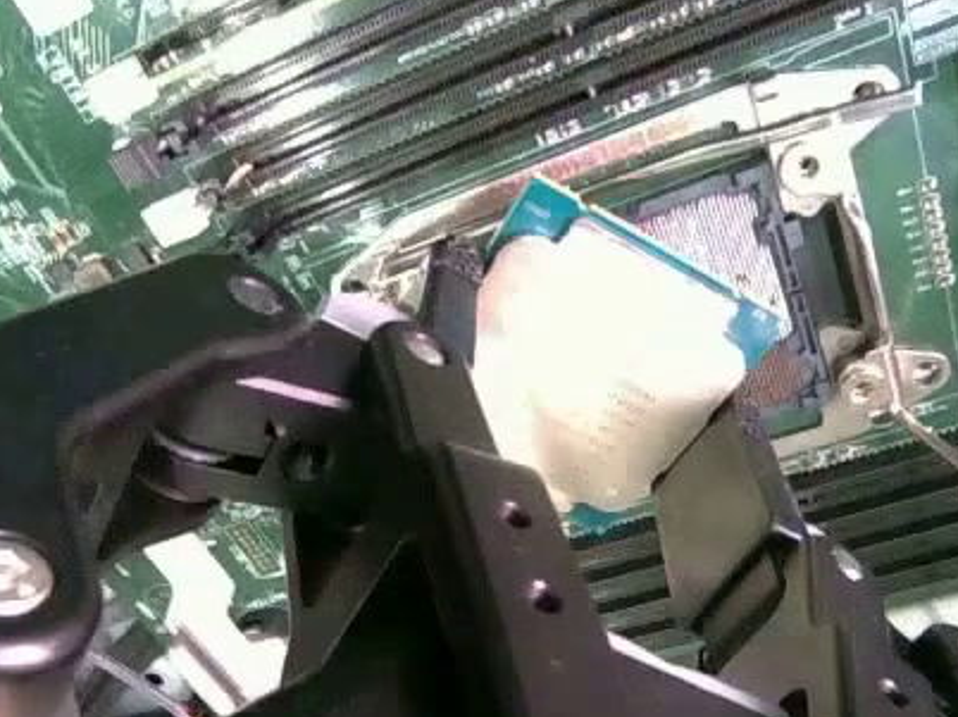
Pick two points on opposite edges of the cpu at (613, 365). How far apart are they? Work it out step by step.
Real size ≈ 4.4 cm
Edge pixels: (489, 259), (697, 437)
Size in the image = sqrt((697 - 489)^2 + (437 - 259)^2) = 274 px
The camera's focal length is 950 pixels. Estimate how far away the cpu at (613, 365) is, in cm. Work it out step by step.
Distance = focal length * real size / size in the image = 950 * 4.4 / 274 = 15.3 cm
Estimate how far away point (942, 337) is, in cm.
17.7
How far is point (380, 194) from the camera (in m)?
0.164
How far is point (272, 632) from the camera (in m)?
0.231
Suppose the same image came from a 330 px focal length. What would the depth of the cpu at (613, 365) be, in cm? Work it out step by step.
Distance = focal length * real size / size in the image = 330 * 4.4 / 274 = 5.3 cm
